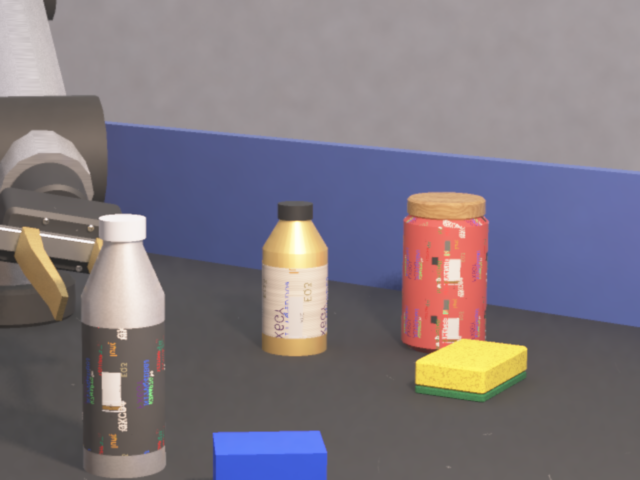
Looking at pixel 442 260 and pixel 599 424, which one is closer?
pixel 599 424

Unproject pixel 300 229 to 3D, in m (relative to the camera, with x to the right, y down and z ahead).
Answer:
(-0.016, -0.009, 1.468)

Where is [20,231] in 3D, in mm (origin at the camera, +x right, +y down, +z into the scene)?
(-217, -6, 1260)

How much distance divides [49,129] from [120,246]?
273mm

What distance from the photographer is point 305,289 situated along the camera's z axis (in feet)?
4.810

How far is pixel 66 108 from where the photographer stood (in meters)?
1.382

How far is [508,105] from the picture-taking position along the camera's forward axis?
429.1 centimetres

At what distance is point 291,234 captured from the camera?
146.6cm

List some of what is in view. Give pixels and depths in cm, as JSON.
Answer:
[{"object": "jar", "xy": [444, 270], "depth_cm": 146.6}]

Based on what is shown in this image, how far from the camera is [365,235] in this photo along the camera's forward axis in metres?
1.771

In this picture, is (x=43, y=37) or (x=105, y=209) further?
(x=43, y=37)

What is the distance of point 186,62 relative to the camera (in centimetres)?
455.4

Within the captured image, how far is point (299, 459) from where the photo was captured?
3.485ft

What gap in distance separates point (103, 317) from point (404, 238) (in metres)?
0.431

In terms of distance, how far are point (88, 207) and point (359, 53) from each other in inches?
123.72

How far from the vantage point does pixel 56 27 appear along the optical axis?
4661 millimetres

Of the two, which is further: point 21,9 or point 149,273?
point 21,9

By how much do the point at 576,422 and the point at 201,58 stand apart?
132.02 inches
